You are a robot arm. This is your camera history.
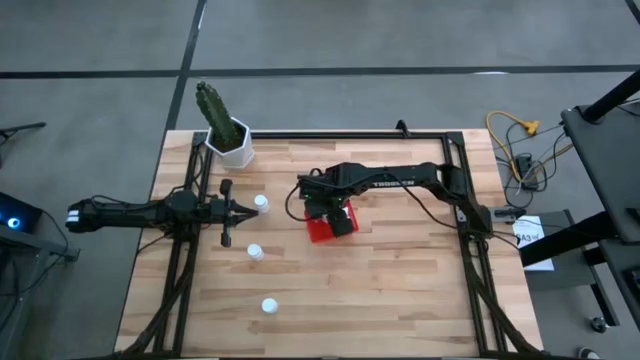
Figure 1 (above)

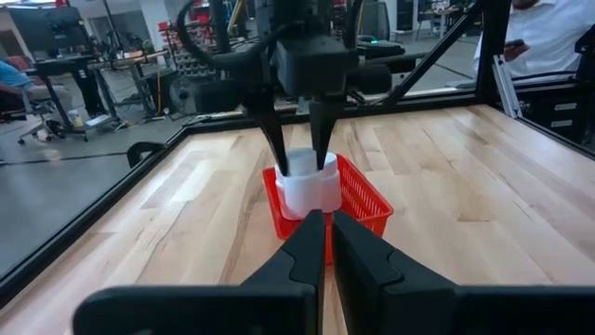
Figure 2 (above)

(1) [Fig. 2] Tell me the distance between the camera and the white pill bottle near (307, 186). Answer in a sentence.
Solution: The white pill bottle near (307, 186) appears at a camera distance of 13.0 inches.
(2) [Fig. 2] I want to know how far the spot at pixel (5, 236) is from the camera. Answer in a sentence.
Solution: From the lens, the spot at pixel (5, 236) is about 73.8 inches away.
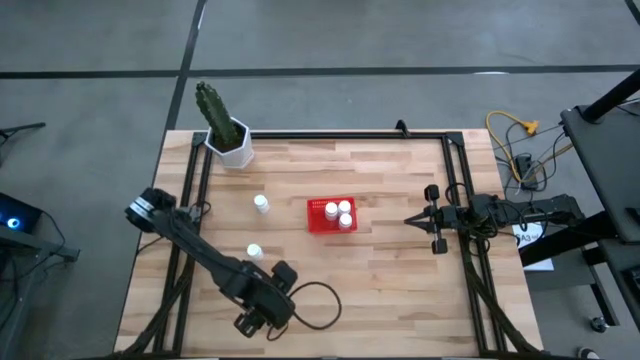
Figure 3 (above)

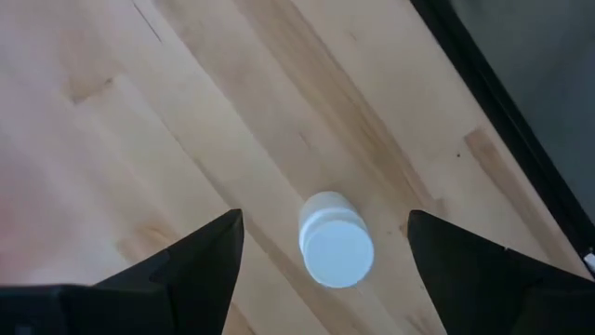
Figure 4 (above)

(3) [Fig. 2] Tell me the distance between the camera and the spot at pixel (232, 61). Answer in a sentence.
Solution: The depth of the spot at pixel (232, 61) is 10.0 inches.
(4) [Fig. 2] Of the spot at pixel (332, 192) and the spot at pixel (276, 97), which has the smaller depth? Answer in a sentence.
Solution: Measured from the camera, the closer of the spot at pixel (332, 192) and the spot at pixel (276, 97) is the spot at pixel (276, 97).
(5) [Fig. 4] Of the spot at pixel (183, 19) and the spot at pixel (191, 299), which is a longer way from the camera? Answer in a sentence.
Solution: Checking the spot at pixel (183, 19) against the spot at pixel (191, 299), the farther from the camera turns out to be the spot at pixel (183, 19).
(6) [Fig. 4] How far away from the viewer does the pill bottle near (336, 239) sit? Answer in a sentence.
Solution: Looking through the camera, the pill bottle near (336, 239) is about 6.1 inches away.
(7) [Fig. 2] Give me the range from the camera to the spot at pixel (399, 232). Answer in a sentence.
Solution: The range from the camera to the spot at pixel (399, 232) is 14.1 inches.
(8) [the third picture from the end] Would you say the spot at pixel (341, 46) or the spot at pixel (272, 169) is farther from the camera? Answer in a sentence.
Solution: Between the spot at pixel (341, 46) and the spot at pixel (272, 169), the greater distance from the camera belongs to the spot at pixel (272, 169).
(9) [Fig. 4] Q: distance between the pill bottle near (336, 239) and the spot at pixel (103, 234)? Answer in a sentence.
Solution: In the real scene, the pill bottle near (336, 239) and the spot at pixel (103, 234) are separated by 8.1 inches, point to point.
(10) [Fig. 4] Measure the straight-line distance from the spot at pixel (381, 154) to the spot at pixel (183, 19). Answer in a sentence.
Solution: In the real scene, the spot at pixel (381, 154) and the spot at pixel (183, 19) are separated by 7.5 inches, point to point.
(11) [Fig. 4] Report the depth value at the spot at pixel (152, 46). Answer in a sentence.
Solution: Looking through the camera, the spot at pixel (152, 46) is about 9.2 inches away.
